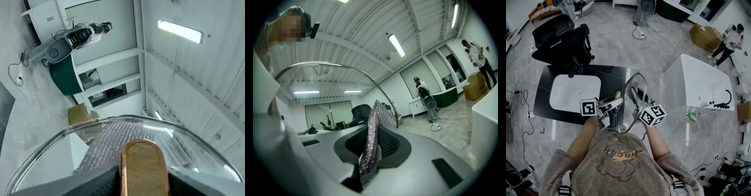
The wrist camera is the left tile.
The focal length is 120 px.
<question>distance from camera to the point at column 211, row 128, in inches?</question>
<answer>The depth is 84.1 inches.</answer>
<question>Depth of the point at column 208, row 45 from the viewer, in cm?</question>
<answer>Depth: 163.5 centimeters.</answer>
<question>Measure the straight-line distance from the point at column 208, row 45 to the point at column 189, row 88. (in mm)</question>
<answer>Straight line: 1150 millimeters.</answer>
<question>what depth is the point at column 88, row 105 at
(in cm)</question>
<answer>Depth: 443.9 centimeters.</answer>
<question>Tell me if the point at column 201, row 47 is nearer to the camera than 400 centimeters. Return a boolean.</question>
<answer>true</answer>
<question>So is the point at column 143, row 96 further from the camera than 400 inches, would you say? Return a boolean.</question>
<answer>false</answer>
